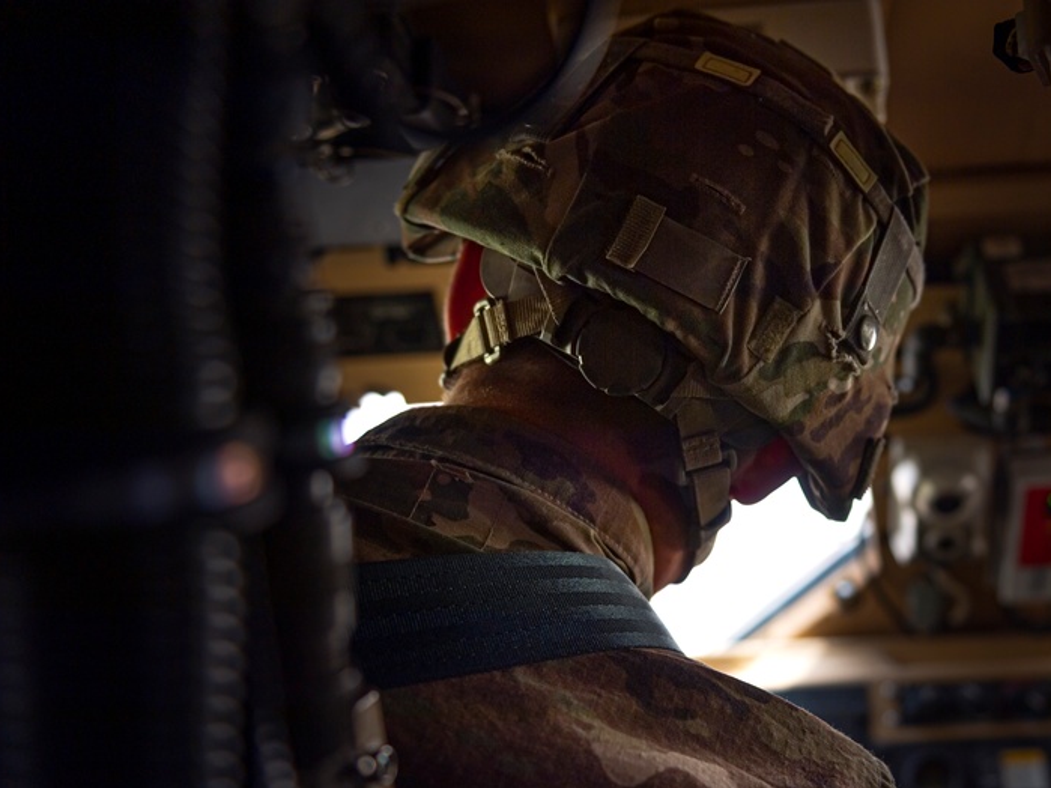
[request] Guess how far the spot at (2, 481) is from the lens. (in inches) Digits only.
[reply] 20.0
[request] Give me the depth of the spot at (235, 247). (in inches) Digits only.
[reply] 21.1
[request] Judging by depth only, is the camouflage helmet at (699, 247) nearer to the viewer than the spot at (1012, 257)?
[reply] Yes.
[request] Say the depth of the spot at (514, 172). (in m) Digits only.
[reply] 0.880
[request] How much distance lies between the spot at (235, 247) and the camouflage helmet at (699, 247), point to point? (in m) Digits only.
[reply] 0.354
